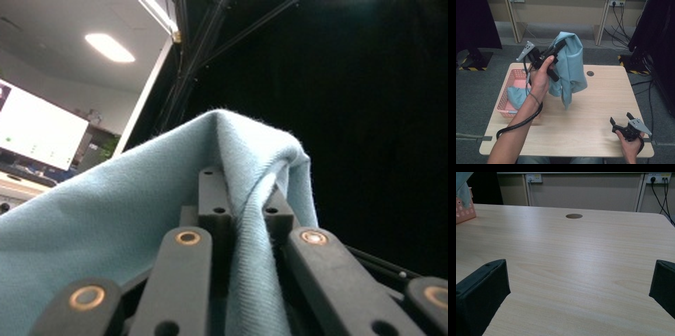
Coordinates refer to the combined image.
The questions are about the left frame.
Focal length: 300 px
Range to the cloth located at (122, 231)?
a) 0.8 ft
b) 0.4 ft
-> b) 0.4 ft
closest to cam between the point at (436, 53) and the point at (31, 124)?
a) the point at (436, 53)
b) the point at (31, 124)
-> a) the point at (436, 53)
If you measured from the camera, would the point at (203, 63) or the point at (111, 94) be closer?
a) the point at (111, 94)
b) the point at (203, 63)
-> b) the point at (203, 63)
Is the point at (201, 60) farther from the camera than the point at (68, 154)?
a) Yes
b) No
-> b) No
Tell me the distance between the camera and the point at (427, 111).
a) 5.3 ft
b) 2.2 ft
c) 1.5 ft
d) 3.4 ft
-> d) 3.4 ft
need distance the point at (68, 154) to the cloth located at (122, 231)
a) 29.5 ft
b) 6.4 ft
c) 13.7 ft
d) 3.0 ft
-> b) 6.4 ft
